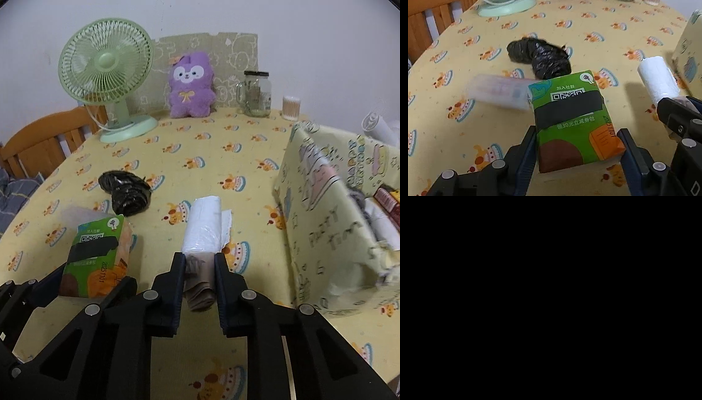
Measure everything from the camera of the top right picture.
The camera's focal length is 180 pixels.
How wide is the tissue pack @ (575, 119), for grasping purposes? about 4.6 centimetres
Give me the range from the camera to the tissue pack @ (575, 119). about 10.6 centimetres
